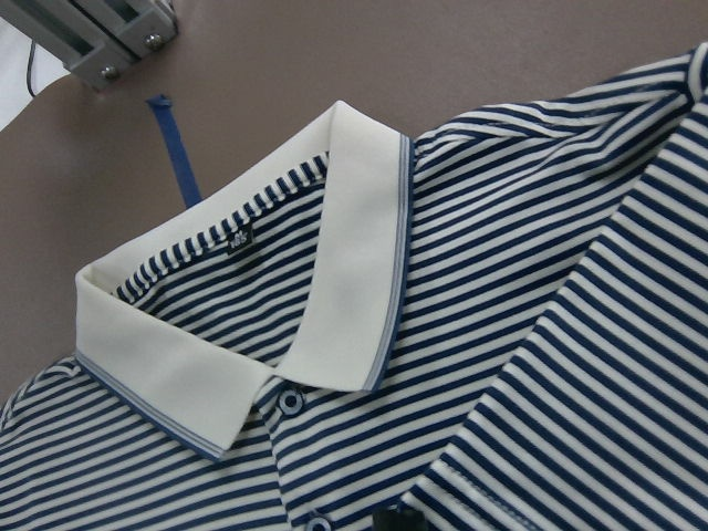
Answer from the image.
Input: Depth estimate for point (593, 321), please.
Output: Around 7.1 in.
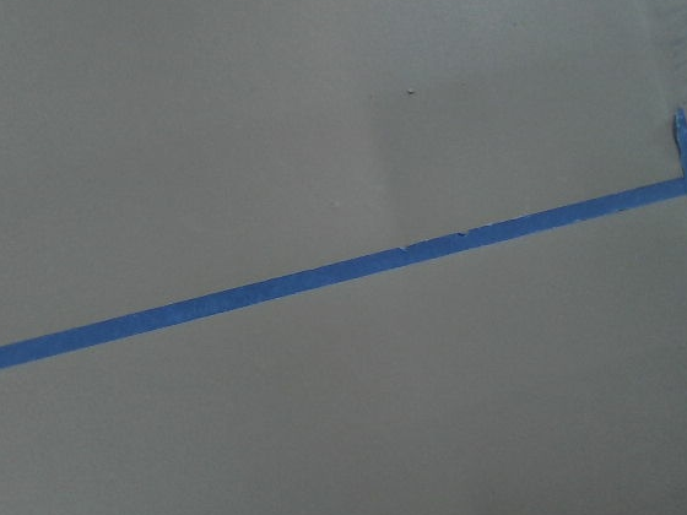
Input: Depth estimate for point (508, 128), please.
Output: Around 11.8 in.
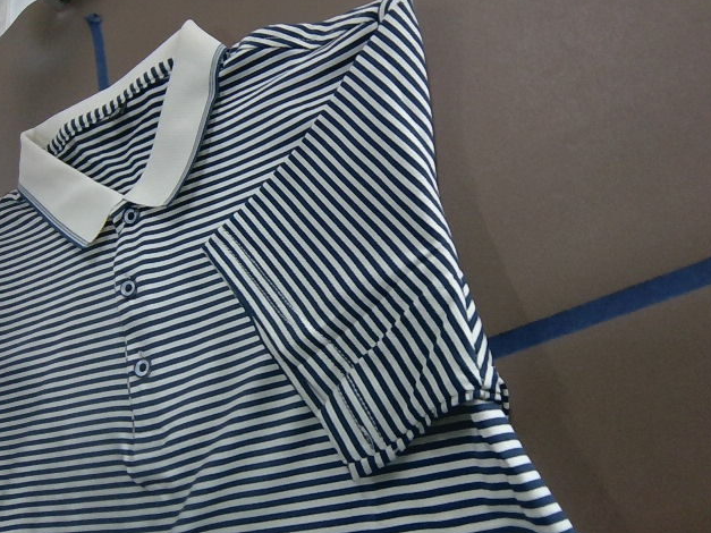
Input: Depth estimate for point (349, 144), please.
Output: Around 11.1 in.
